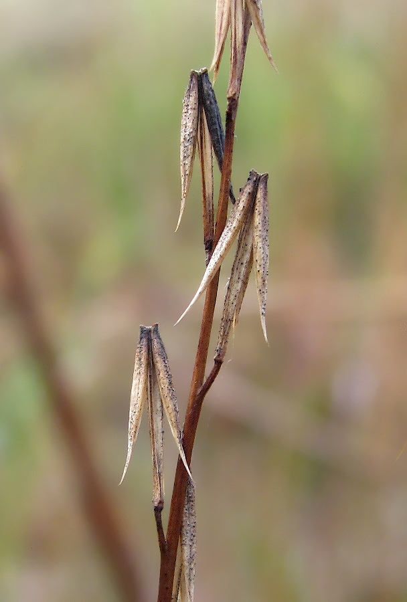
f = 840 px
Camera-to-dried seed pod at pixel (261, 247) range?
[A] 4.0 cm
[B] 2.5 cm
[A]
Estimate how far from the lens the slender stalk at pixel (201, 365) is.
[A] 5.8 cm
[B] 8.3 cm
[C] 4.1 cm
[C]
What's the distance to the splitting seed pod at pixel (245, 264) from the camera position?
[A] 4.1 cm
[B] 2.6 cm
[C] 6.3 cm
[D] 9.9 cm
[A]
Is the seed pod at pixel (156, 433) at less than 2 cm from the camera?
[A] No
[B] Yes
[A]
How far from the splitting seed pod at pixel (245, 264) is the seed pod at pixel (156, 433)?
1.0 cm
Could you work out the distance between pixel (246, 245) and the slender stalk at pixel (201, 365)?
0.6 cm
